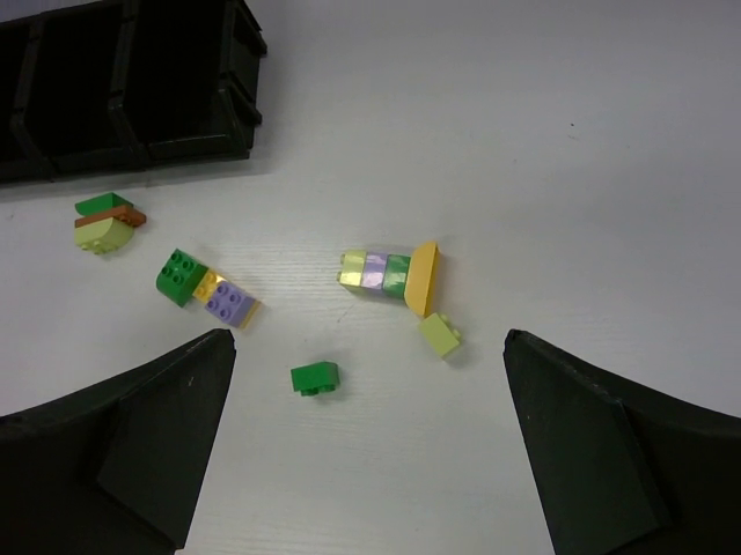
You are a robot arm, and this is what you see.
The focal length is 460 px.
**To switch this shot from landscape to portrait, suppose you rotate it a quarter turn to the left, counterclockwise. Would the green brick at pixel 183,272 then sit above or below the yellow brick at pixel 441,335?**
below

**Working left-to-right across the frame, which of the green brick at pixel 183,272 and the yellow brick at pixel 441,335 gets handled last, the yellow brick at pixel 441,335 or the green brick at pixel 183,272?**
the yellow brick

